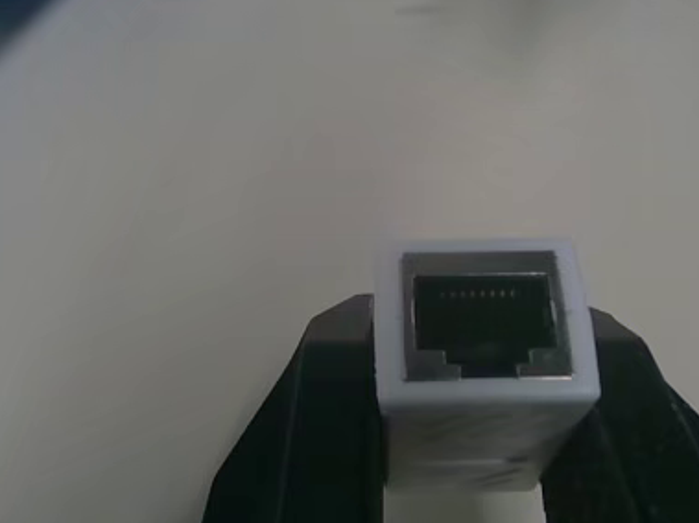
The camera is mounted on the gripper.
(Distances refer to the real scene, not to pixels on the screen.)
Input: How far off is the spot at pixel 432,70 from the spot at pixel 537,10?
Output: Approximately 1.5 inches.
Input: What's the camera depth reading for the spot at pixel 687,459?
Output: Approximately 2.5 inches.
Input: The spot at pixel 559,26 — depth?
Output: The depth is 6.8 inches.
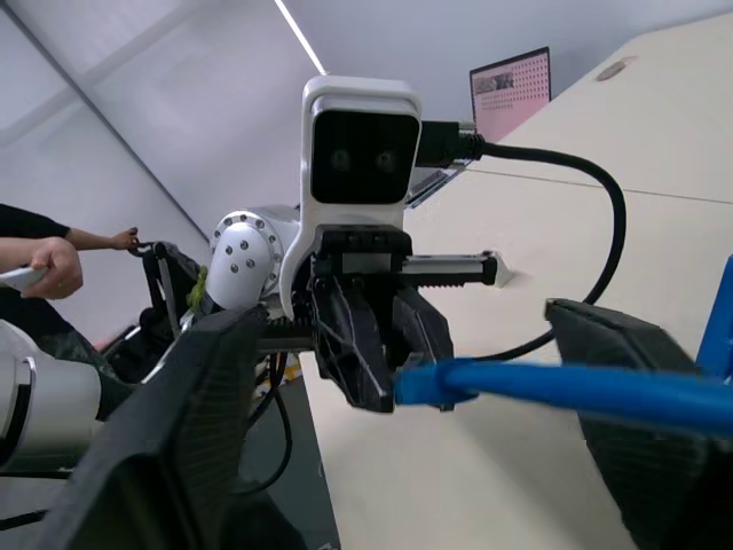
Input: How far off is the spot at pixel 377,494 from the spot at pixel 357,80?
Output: Approximately 10.7 inches.
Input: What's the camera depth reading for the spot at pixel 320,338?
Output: Approximately 6.9 inches.
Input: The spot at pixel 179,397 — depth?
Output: The depth is 2.6 inches.
